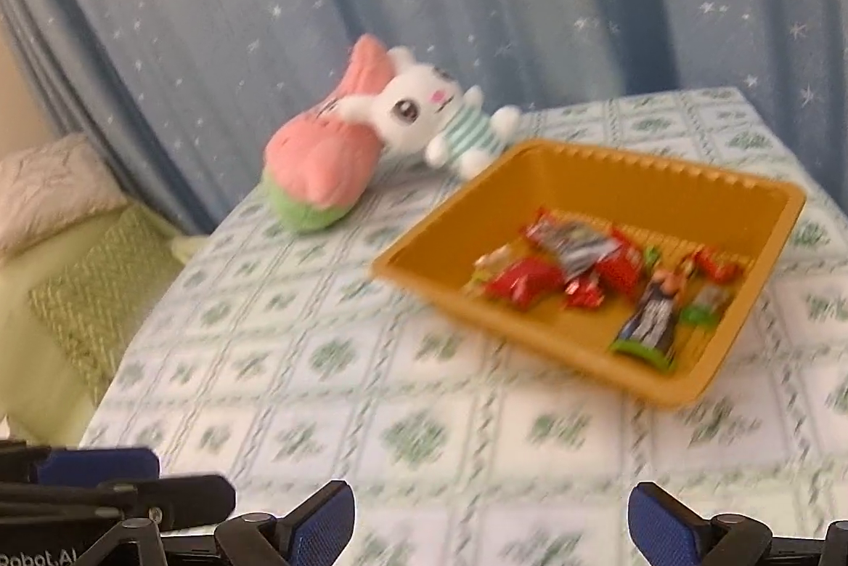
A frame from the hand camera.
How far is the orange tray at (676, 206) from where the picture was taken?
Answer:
40.9 cm
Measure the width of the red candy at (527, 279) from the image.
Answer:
3.4 cm
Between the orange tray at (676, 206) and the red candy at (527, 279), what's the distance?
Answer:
13.8 cm
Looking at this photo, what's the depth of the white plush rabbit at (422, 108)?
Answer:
54.4 cm
